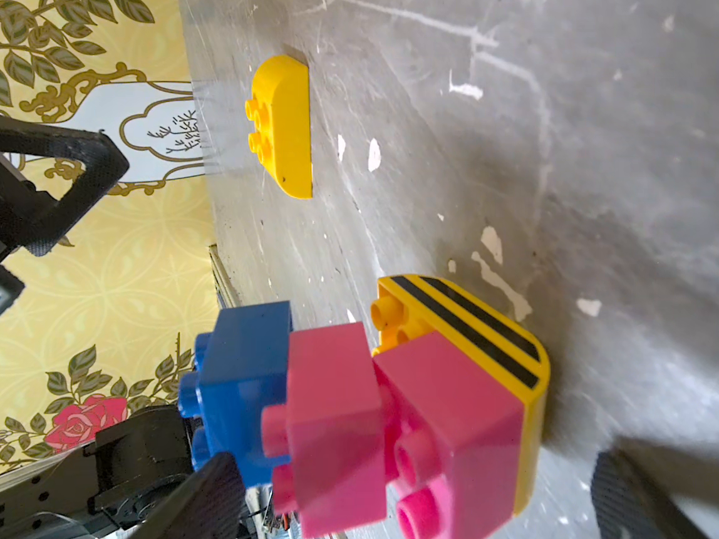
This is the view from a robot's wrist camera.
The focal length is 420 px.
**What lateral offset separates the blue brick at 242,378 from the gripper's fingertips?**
1.5 inches left.

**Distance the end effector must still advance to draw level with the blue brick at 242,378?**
0.4 inches.

